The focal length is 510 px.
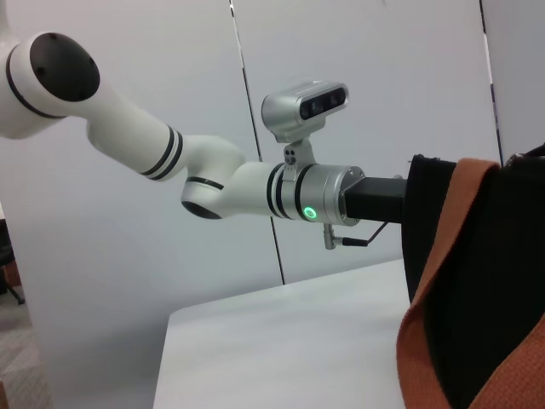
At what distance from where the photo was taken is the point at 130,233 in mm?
827

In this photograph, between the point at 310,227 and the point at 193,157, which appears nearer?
the point at 193,157

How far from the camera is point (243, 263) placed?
86.6 centimetres

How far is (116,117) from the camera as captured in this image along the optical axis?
0.498m

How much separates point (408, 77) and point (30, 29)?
1.966ft

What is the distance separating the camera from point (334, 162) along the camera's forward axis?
2.870 feet

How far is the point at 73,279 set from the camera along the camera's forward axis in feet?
2.691

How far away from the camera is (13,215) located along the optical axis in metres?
0.794

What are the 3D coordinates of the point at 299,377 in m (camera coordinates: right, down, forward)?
(0.022, 0.180, 0.543)

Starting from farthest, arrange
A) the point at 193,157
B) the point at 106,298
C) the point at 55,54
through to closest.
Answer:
the point at 106,298 → the point at 193,157 → the point at 55,54

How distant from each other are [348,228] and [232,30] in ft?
1.246

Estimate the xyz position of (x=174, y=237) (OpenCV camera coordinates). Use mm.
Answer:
(-168, 51, 840)

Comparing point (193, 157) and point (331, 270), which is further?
point (331, 270)

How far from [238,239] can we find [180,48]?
31.7 centimetres

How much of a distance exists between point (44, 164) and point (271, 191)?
432mm

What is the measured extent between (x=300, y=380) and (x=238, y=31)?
0.546 meters

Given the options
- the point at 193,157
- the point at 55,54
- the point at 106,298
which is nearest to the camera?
the point at 55,54

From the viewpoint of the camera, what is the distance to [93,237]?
2.682ft

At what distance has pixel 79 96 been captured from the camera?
1.511 feet

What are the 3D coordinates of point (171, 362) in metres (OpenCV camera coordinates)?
(-0.132, 0.194, 0.642)

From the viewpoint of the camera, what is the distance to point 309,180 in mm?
516

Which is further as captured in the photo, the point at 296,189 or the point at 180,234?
the point at 180,234

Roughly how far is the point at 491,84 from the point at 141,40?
1.938 feet
